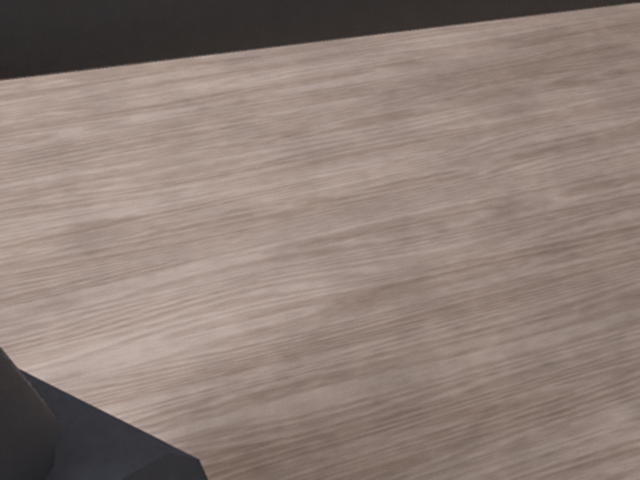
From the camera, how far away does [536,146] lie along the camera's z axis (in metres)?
0.671

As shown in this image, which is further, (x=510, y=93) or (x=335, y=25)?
(x=510, y=93)

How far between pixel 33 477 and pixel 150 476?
0.114 ft

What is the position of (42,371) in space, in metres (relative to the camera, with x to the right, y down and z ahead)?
(-0.144, 0.068, 0.495)

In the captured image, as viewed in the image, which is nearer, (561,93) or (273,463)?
(273,463)

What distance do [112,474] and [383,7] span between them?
5.81 inches

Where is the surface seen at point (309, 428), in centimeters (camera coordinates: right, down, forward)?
(-0.5, 9.2, 46.5)

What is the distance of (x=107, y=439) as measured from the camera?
282 millimetres

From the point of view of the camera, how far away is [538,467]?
446 mm

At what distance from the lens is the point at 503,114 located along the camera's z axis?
707mm

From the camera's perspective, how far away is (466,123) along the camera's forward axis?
0.696m

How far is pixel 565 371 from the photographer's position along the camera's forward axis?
49.6 cm

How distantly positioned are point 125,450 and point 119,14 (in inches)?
5.95

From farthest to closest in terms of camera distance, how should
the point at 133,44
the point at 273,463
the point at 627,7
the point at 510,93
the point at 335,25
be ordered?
1. the point at 627,7
2. the point at 510,93
3. the point at 273,463
4. the point at 335,25
5. the point at 133,44

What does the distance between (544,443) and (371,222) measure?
0.636ft

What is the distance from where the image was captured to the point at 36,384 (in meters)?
0.310

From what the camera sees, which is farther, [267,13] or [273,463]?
[273,463]

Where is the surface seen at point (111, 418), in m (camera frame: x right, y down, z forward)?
(-0.067, 0.057, 0.307)

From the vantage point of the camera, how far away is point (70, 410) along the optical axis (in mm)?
294

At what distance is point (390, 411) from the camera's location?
47.4 centimetres

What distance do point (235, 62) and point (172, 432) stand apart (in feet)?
1.279

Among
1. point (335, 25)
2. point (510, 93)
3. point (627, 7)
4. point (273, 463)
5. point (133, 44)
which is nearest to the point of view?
point (133, 44)
